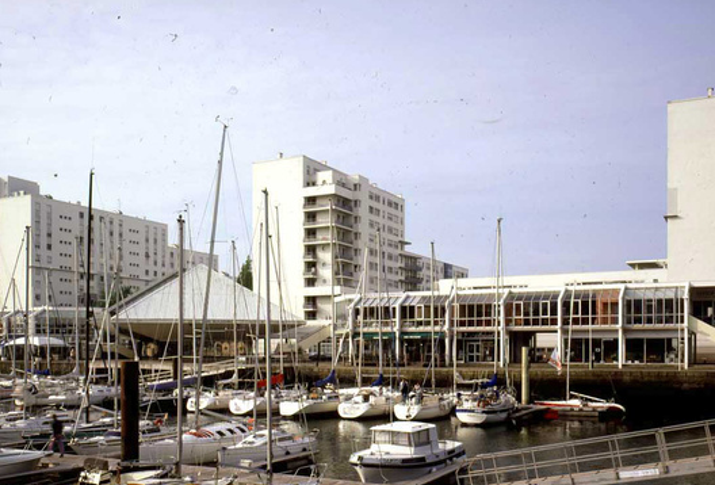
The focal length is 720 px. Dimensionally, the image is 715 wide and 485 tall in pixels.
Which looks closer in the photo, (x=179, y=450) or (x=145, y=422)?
(x=179, y=450)

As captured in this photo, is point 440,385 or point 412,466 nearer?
point 412,466

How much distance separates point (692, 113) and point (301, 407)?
56.3 meters

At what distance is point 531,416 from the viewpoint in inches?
2010

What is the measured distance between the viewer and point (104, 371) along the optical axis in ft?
242

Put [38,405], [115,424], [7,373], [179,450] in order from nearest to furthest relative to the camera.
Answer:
[179,450] < [115,424] < [38,405] < [7,373]

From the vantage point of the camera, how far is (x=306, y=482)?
24120mm

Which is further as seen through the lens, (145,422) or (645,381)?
(645,381)

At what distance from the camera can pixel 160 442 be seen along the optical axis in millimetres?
33966

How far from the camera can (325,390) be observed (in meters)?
56.2

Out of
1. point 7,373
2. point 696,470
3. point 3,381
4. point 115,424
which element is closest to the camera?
point 696,470

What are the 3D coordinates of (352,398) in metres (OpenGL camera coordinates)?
(-0.33, -11.41, -52.30)

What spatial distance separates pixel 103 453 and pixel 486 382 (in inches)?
1252

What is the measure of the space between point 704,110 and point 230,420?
6369 centimetres

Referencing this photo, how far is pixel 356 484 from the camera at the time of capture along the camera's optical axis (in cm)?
2636

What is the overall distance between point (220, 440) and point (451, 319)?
4418 centimetres

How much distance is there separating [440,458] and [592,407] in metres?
26.0

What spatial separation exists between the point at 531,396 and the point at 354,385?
17.1 metres

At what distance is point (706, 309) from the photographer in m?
77.1

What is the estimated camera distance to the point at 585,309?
7035cm

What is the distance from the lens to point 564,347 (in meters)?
73.1

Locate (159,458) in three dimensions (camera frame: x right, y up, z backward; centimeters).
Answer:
(-885, -969, -3255)

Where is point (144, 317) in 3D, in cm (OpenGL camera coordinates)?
(-2301, -821, -7951)
